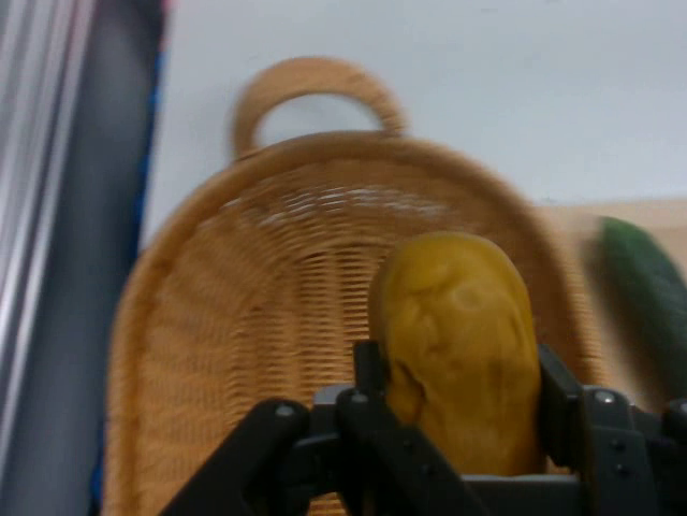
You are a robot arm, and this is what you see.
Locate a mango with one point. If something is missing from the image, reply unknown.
column 457, row 345
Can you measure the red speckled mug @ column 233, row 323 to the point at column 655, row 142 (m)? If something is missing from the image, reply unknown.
unknown
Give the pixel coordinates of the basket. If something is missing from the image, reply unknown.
column 215, row 323
